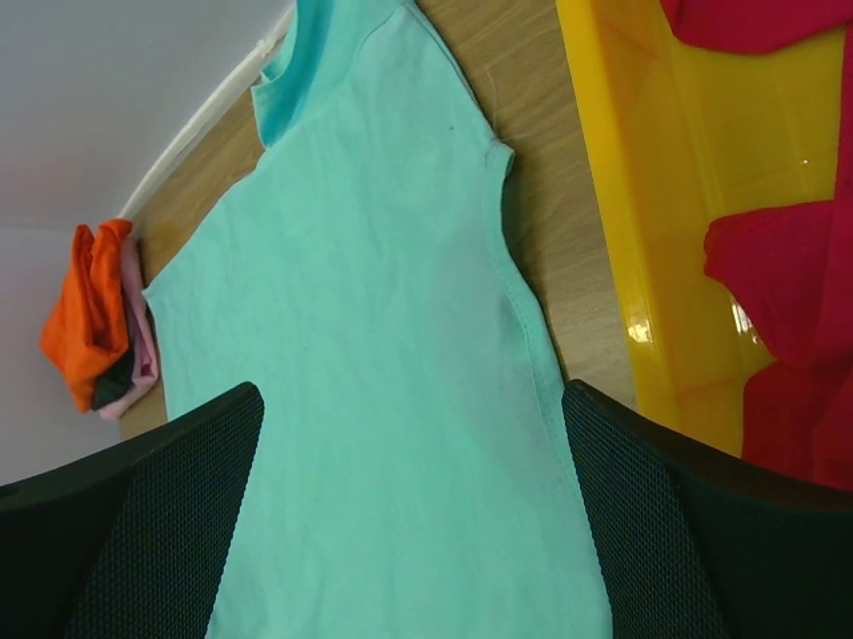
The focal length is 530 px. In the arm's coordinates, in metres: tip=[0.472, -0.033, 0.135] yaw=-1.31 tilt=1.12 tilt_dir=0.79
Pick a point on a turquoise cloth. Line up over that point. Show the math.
Turquoise cloth: pixel (348, 282)
Spot straight below the gripper: (609, 368)
Offset right in the picture ≈ -0.192 m
Offset up in the picture ≈ 0.052 m
Picture right, in the arm's axes = (cos(yaw), sin(yaw)) = (cos(-1.31), sin(-1.31)) = (0.258, -0.966)
Picture up, in the arm's axes = (-sin(yaw), cos(yaw)) = (0.966, 0.258)
Move = offset right × picture right + offset up × picture up = -0.192 × (0.258, -0.966) + 0.052 × (0.966, 0.258) = (0.001, 0.199) m
Target = tip + move = (0.472, -0.033) + (0.001, 0.199) = (0.473, 0.166) m
Length of the move = √(0.001² + 0.199²) = 0.199 m
Already lined up (within 0.02 m)? 0.199 ≥ 0.02, so no
